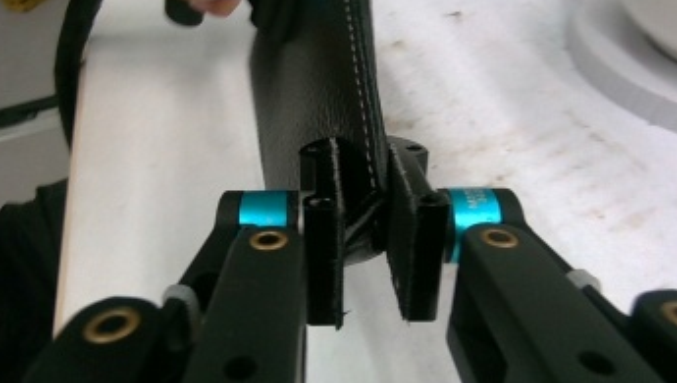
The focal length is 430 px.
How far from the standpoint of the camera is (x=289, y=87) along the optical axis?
0.491 ft

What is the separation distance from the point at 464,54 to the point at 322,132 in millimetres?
172

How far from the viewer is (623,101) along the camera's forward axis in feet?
0.717

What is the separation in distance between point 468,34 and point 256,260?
0.253 m

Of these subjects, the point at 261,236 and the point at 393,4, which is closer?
the point at 261,236

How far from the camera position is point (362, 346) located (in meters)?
0.158

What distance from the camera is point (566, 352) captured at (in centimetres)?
5.2

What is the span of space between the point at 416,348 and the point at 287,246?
0.102 meters

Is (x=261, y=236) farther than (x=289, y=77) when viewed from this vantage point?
No

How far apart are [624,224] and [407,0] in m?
0.213

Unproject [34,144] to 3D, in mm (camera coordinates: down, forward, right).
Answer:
(-159, 1398, -1026)

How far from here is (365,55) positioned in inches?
4.68

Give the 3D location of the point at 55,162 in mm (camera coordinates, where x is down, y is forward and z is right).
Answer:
(-94, 1333, -907)

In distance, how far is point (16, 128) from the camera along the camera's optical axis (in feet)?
4.805

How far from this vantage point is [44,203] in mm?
355

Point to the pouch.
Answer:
[322, 71]

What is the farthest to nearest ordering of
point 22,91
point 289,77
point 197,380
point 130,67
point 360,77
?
point 22,91 → point 130,67 → point 289,77 → point 360,77 → point 197,380

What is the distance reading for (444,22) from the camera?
287mm
